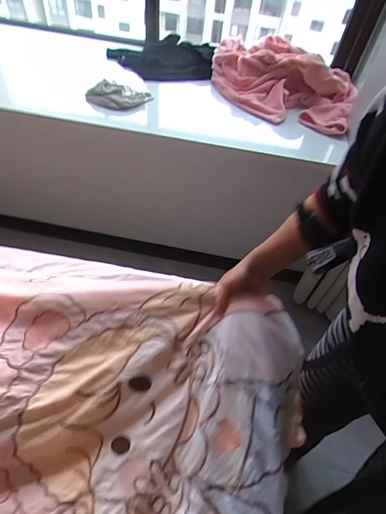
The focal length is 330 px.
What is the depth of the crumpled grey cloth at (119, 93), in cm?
101.4
